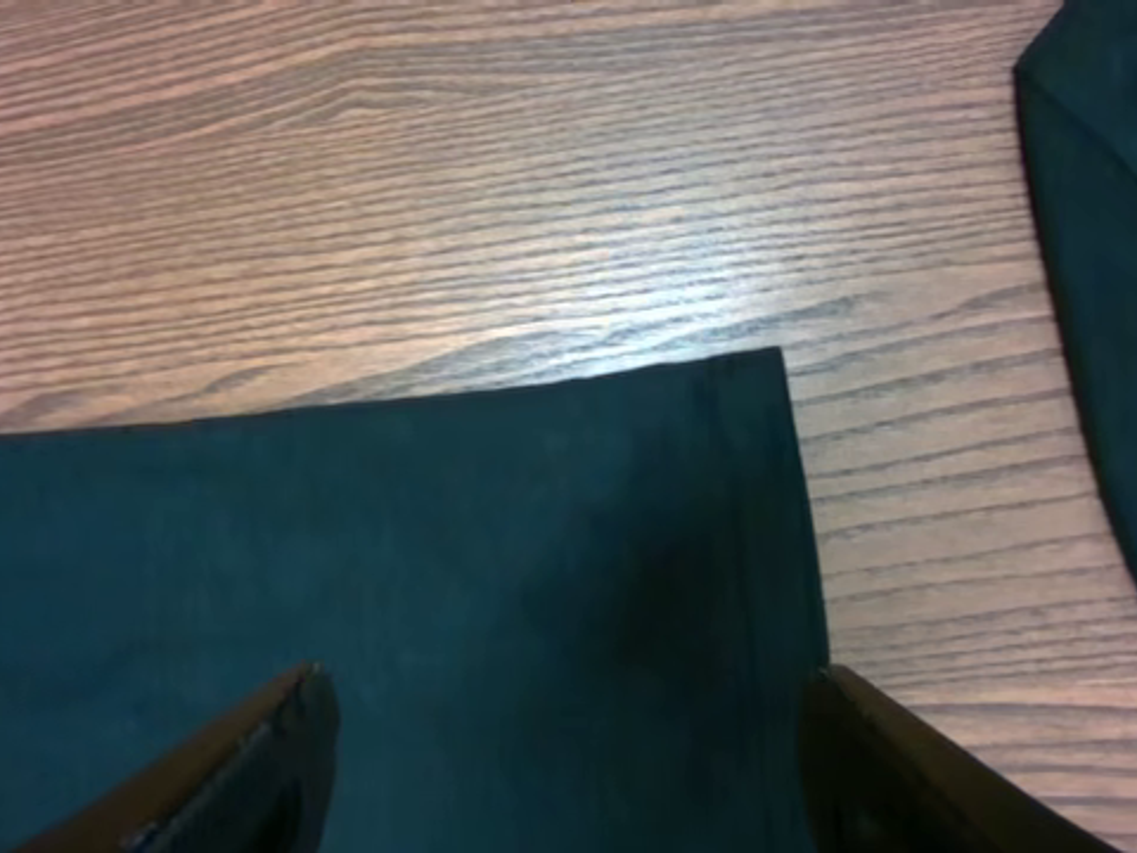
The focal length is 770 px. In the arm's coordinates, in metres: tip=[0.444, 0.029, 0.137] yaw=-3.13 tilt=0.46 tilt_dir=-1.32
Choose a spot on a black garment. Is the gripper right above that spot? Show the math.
Black garment: pixel (527, 553)
Spot straight below the gripper: (619, 545)
Error right in the image: about -0.029 m
Error up in the image: about -0.004 m
Image right, in the arm's axes = (cos(yaw), sin(yaw)) = (cos(-3.13), sin(-3.13)) = (-1.000, -0.012)
Image up, in the arm's axes = (-sin(yaw), cos(yaw)) = (0.012, -1.000)
Move = error right * image right + error up * image up = -0.029 * (-1.000, -0.012) + (-0.004) * (0.012, -1.000) = (0.029, 0.004) m
New position = tip + move = (0.444, 0.029) + (0.029, 0.004) = (0.473, 0.033) m
Length of the move = sqrt(0.029^2 + 0.004^2) = 0.029 m
Lined up (within 0.02 m)? 0.029 >= 0.02, so no
